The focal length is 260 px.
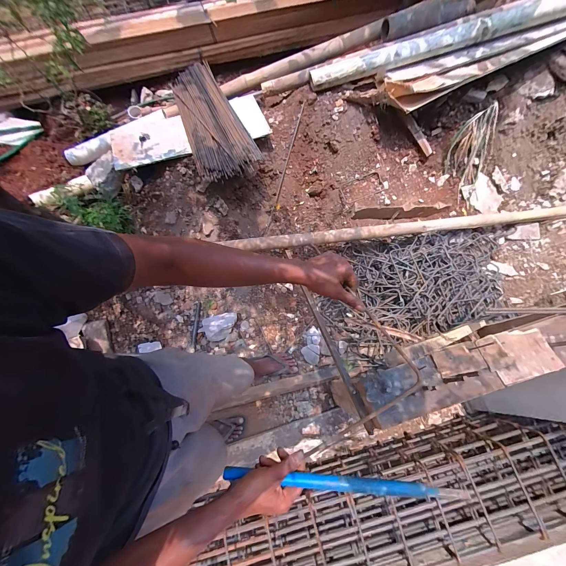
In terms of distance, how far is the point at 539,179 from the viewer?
1757 millimetres

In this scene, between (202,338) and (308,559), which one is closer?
(308,559)

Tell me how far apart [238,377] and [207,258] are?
0.544m

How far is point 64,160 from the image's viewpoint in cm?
161.4

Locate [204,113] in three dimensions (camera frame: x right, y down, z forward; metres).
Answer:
(-0.423, -0.913, 1.401)

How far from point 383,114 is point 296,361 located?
1.460m

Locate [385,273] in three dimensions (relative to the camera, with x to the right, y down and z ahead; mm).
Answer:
(576, -53, 1465)

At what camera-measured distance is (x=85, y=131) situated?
5.895ft

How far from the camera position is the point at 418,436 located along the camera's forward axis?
1170 millimetres

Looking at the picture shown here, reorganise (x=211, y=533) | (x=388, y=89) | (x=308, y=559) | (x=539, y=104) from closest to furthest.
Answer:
(x=211, y=533) → (x=308, y=559) → (x=388, y=89) → (x=539, y=104)

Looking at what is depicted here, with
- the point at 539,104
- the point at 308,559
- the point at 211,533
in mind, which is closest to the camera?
the point at 211,533

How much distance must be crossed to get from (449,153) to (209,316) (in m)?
1.822

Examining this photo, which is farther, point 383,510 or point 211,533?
point 383,510

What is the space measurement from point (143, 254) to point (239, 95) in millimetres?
1729

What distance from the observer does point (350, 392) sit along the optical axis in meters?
0.752

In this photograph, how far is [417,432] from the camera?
4.075ft

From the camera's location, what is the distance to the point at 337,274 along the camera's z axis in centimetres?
52.2

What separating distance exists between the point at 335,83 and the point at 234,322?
4.699 ft

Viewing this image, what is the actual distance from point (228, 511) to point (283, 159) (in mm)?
1541

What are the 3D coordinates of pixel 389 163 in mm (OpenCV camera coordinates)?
(647, -726, 1575)

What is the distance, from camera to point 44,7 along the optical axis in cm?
132.5

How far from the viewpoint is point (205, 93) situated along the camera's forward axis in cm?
146.6
